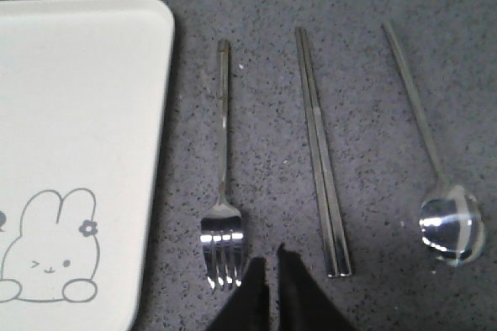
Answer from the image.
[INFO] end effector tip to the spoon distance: 163 millimetres
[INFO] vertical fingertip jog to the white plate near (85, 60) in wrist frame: 39 millimetres up
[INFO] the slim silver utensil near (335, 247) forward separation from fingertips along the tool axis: 115 millimetres
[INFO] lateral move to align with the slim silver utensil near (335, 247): 37 millimetres right
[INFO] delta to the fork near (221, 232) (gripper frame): 30 millimetres left, then 45 millimetres down, then 113 millimetres forward
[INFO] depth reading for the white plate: 314 millimetres
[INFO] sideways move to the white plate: 141 millimetres left
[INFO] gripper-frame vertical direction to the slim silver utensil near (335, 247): down
